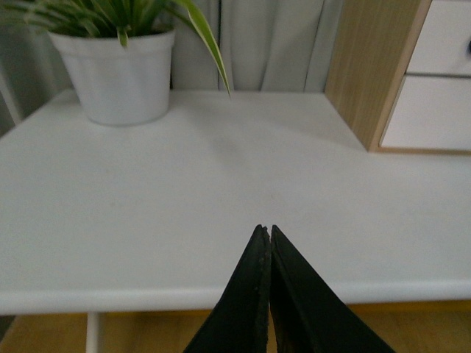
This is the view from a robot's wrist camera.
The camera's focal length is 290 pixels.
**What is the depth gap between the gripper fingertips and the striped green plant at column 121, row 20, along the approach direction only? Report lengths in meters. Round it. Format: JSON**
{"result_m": 0.37}

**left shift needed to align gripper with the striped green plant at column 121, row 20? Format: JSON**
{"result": true}

